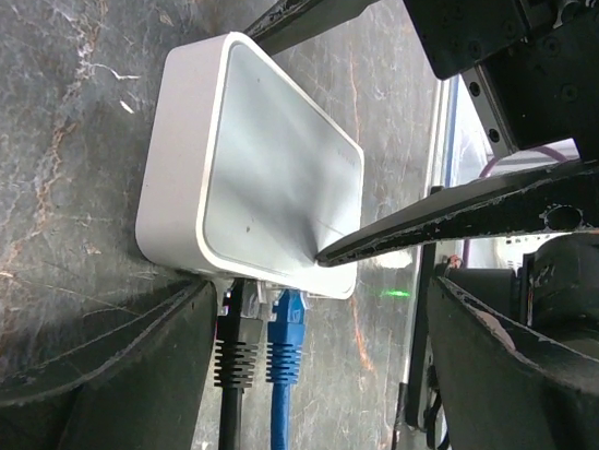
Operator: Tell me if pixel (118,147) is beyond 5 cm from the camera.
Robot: yes
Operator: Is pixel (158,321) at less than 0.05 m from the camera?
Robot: no
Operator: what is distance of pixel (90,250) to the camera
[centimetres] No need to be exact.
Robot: 12 cm
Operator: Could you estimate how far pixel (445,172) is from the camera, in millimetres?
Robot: 456 mm
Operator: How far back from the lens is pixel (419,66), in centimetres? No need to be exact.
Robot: 39 cm
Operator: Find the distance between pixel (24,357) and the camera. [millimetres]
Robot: 105 mm
